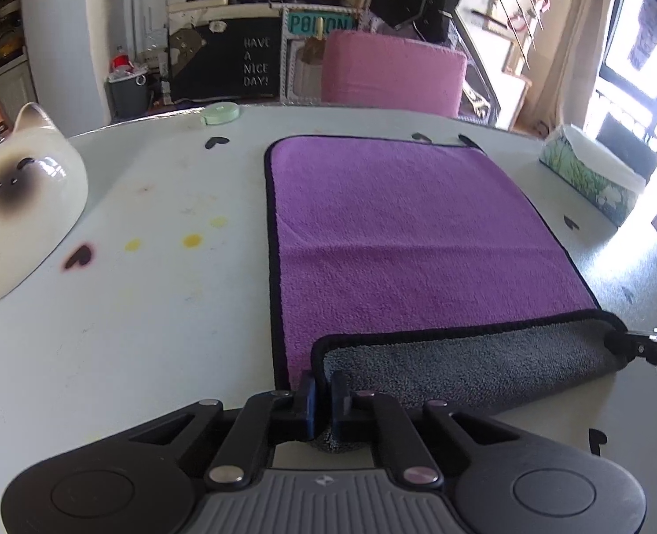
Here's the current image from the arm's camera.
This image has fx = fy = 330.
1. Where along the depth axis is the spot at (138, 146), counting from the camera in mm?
326mm
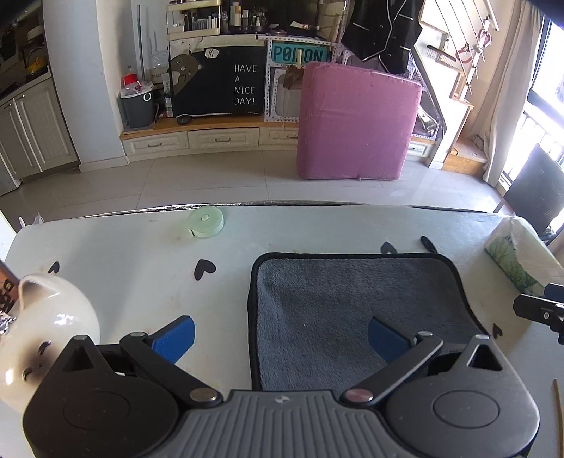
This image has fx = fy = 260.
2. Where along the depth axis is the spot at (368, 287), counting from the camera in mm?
308mm
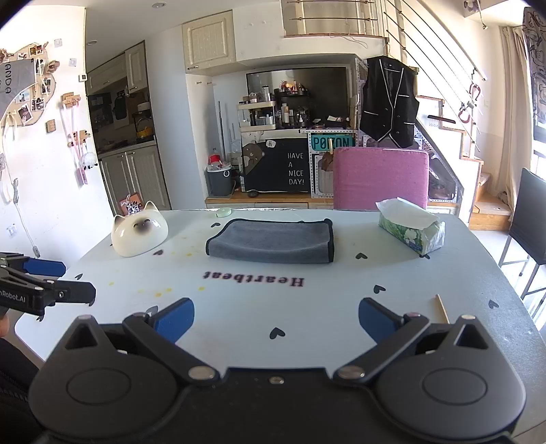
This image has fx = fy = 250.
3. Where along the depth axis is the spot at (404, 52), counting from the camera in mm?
1386mm
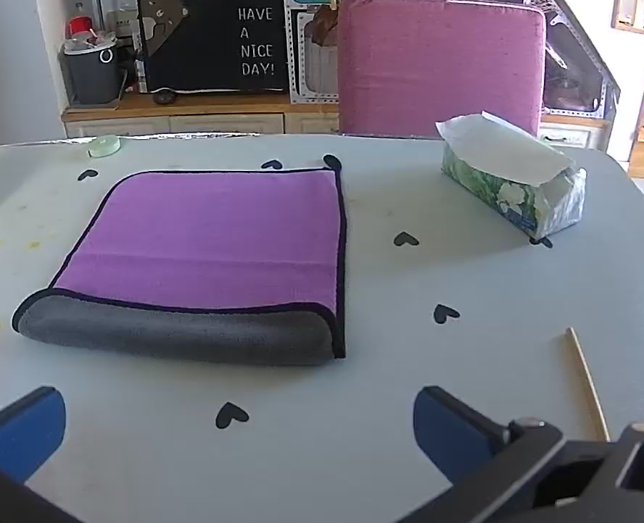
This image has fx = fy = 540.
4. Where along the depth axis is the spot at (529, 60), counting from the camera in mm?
1756mm
